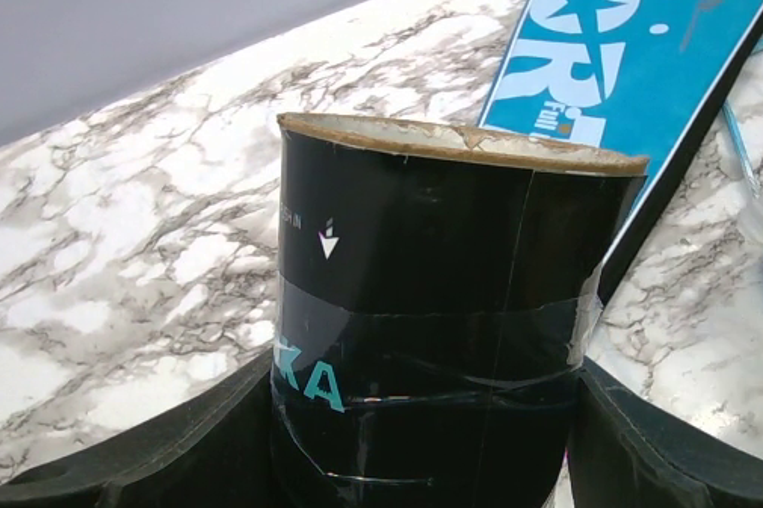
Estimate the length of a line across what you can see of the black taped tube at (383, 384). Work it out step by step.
Physical size ≈ 6.0 cm
Edges: (272, 380), (572, 393)
Apparent size = √((572 − 272)² + (393 − 380)²) = 300 px
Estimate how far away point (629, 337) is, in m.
0.411
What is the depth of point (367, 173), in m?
0.093
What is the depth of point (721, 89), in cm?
48.1
